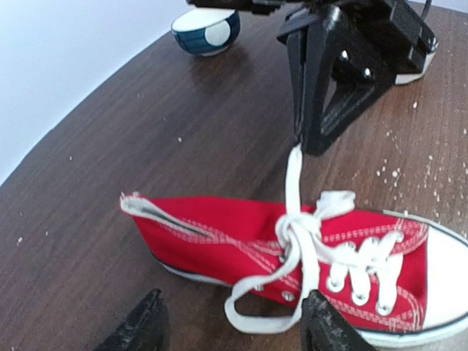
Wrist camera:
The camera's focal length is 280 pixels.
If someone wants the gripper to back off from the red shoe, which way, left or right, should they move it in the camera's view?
left
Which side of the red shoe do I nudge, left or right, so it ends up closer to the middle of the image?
right
